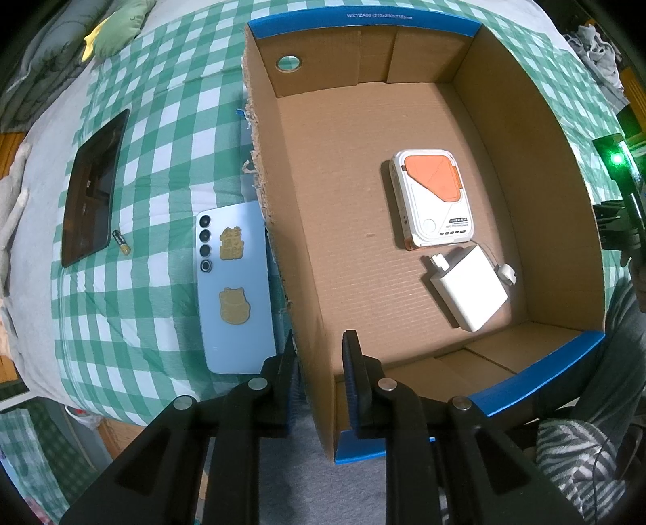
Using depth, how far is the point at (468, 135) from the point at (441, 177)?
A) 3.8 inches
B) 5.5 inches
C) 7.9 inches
A
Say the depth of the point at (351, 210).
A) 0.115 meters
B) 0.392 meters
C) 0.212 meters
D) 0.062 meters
C
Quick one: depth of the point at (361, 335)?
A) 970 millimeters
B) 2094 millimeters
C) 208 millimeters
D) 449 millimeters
C
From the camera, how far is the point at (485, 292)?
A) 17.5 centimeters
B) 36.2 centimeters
A
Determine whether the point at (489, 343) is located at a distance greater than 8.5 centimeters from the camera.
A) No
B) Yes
B
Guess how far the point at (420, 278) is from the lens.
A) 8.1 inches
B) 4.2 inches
A
